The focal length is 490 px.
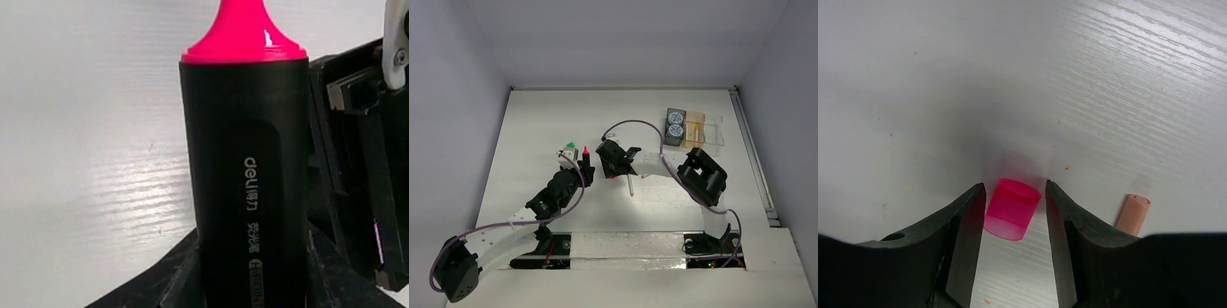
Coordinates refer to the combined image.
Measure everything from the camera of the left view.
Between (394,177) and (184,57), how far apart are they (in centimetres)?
9.4

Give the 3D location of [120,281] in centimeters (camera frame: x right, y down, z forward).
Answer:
(-4.0, 6.2, 24.4)

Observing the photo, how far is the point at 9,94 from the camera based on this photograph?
269mm

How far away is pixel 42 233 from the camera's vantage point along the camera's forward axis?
0.245 m

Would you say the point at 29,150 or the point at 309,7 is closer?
the point at 29,150

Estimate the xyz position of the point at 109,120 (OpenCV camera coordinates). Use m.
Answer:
(-0.050, -0.017, 0.276)

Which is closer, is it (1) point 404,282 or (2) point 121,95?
(1) point 404,282

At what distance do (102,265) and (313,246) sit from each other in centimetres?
14.6

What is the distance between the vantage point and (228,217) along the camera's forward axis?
10.9 cm

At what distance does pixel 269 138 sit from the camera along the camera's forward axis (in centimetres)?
10.2

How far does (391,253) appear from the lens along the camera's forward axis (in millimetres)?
173

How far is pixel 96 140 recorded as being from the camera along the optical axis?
0.270m

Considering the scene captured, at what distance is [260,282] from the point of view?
11.1 centimetres

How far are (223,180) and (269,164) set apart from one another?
1.1 cm

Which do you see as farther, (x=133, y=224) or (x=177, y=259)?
(x=133, y=224)

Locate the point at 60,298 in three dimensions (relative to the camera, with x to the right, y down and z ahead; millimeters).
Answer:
(-66, 67, 234)

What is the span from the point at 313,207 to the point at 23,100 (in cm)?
15.9

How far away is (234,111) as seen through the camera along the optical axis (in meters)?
0.101

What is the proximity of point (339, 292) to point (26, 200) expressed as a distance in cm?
19.6

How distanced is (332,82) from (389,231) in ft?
0.189

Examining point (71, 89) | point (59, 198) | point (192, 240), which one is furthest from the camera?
point (71, 89)

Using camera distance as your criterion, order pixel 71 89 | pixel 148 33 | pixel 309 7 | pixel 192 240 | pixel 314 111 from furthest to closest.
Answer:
pixel 309 7 > pixel 148 33 > pixel 71 89 > pixel 314 111 > pixel 192 240

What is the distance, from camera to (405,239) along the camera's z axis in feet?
0.553
